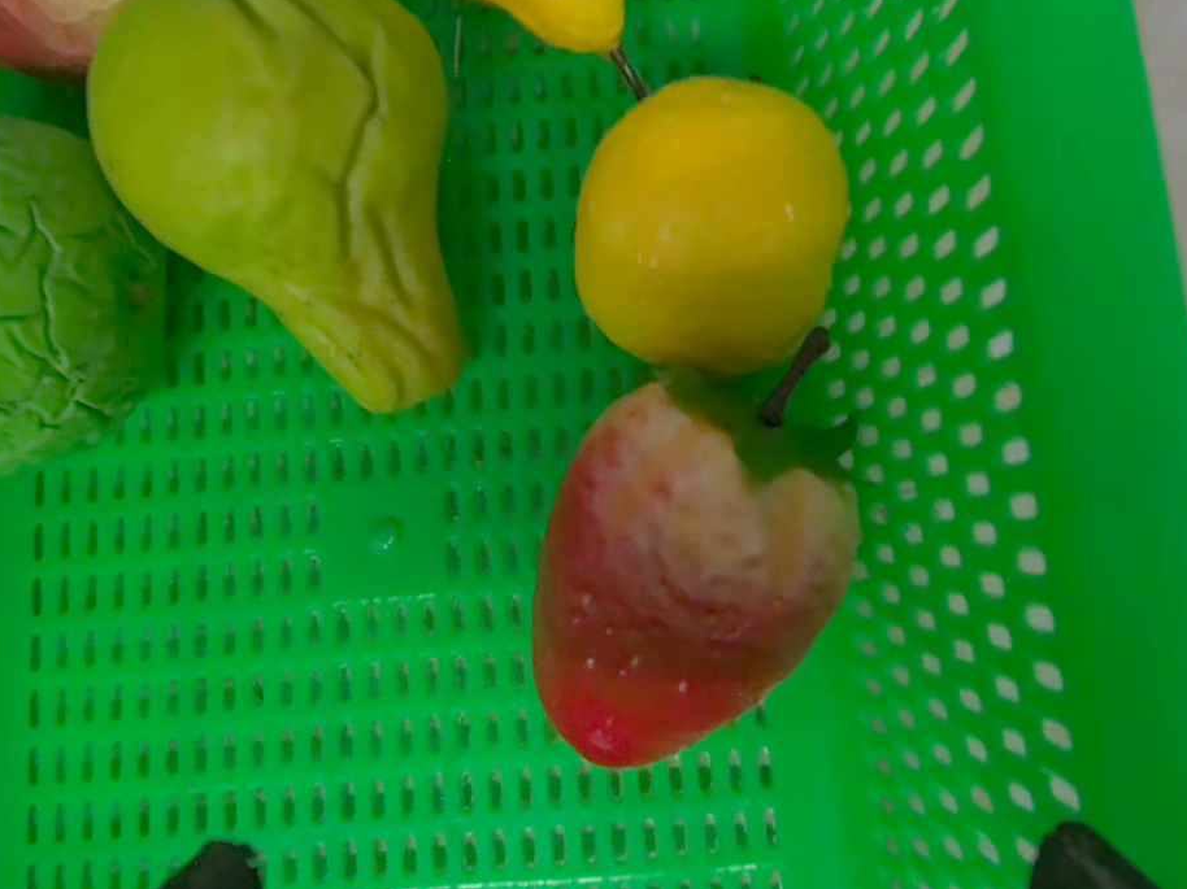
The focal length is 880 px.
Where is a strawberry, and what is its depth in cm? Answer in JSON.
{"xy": [685, 574], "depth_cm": 14.9}
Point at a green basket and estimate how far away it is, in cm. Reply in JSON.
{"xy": [1103, 314], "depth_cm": 11.1}
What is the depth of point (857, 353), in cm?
17.6
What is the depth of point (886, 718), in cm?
17.4
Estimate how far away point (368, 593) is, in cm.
19.9
